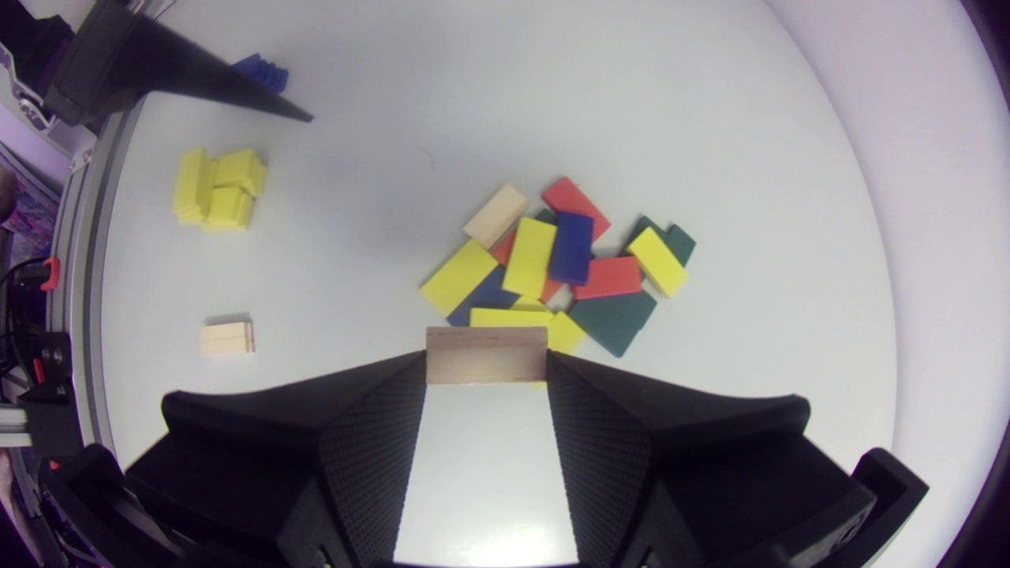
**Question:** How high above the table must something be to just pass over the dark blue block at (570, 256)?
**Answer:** 1.9 cm

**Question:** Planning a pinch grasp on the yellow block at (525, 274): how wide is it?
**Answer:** 2.1 cm

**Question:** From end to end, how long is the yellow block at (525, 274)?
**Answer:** 4.3 cm

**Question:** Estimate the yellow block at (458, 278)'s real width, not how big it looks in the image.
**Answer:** 2.1 cm

